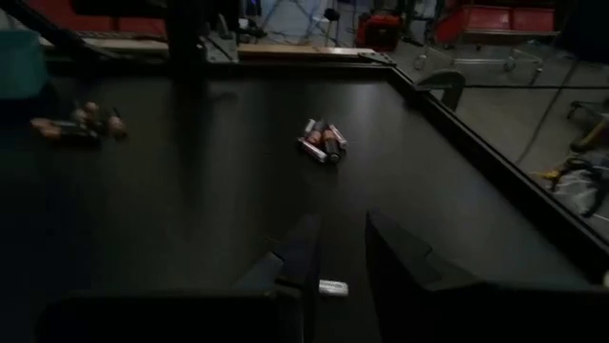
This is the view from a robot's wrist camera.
The surface at [543, 72] sits deeper in the scene than the pale battery @ [332, 287], by 126 in.
